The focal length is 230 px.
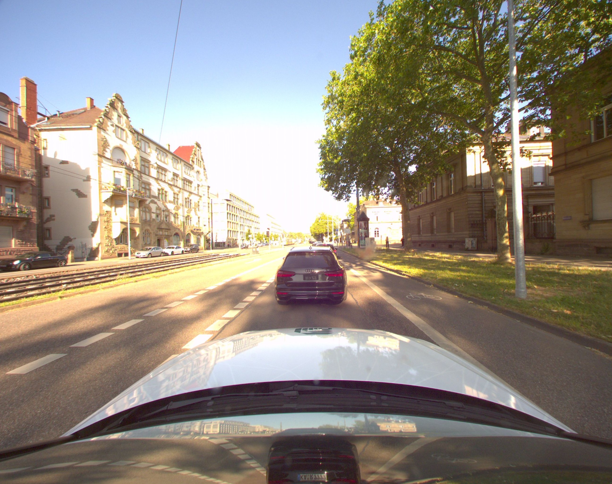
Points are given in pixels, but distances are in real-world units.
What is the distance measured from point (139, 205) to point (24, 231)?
13552 millimetres

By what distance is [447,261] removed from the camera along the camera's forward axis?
1255 cm

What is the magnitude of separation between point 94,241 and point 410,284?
35608 millimetres

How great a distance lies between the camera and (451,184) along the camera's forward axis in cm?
2377

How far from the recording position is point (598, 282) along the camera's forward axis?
598 cm

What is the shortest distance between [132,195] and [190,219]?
1760 centimetres

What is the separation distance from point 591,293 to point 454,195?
66.7ft

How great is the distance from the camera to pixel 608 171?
1075cm

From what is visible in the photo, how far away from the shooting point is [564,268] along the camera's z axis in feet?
27.0

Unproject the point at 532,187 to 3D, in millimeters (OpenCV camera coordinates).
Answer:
(19589, -4572, 20160)

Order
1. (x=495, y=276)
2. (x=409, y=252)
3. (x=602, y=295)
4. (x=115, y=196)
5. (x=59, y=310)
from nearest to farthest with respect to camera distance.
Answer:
(x=602, y=295), (x=59, y=310), (x=495, y=276), (x=409, y=252), (x=115, y=196)

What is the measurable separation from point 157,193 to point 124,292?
38.6 meters

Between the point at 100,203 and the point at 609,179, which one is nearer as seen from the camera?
the point at 609,179

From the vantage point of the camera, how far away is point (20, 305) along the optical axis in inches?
213

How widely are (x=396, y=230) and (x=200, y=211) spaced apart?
50179mm

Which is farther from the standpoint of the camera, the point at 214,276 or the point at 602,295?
the point at 214,276

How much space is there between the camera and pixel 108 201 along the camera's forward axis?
2904cm

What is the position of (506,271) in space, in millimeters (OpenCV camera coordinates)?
(7022, 1081, 8191)

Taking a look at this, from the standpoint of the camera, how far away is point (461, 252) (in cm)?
1840

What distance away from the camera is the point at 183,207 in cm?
4608

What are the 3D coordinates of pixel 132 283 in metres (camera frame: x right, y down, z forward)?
(-6.72, 1.60, 8.64)

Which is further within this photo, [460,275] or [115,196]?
[115,196]

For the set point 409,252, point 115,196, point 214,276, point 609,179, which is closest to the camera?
point 214,276
